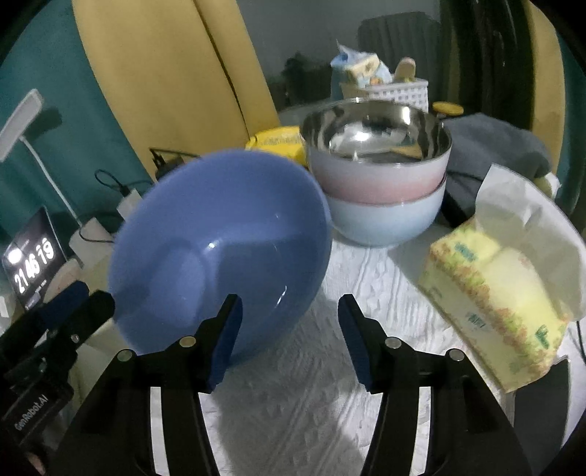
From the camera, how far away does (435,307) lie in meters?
0.138

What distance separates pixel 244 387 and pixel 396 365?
125 mm

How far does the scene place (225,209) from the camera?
0.200 m

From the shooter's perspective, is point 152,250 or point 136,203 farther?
point 136,203

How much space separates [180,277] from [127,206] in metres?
0.175

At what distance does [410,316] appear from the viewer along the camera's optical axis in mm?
142

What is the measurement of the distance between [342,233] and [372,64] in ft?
0.684

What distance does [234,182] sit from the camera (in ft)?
0.615

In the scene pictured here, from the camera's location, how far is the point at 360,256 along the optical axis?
0.195 metres

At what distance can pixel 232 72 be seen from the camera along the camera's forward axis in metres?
0.230

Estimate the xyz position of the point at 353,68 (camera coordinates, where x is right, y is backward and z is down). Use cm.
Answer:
(7.4, -19.9, -19.8)

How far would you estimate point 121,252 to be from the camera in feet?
0.469

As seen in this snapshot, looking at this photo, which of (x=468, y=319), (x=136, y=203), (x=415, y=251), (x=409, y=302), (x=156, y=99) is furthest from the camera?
(x=136, y=203)

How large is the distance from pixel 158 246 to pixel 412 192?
202 mm

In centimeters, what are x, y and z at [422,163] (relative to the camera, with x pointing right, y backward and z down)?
(7.7, -11.0, -4.4)

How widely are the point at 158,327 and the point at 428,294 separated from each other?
0.201m

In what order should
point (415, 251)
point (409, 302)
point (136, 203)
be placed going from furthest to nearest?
1. point (136, 203)
2. point (415, 251)
3. point (409, 302)

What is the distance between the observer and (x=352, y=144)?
0.585 feet

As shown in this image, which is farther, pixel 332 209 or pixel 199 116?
pixel 199 116

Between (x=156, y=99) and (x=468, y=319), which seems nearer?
(x=468, y=319)

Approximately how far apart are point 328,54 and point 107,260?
2.091ft

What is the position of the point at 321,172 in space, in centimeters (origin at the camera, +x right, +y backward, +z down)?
(2.1, -14.7, -4.5)

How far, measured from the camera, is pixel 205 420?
12.2 cm
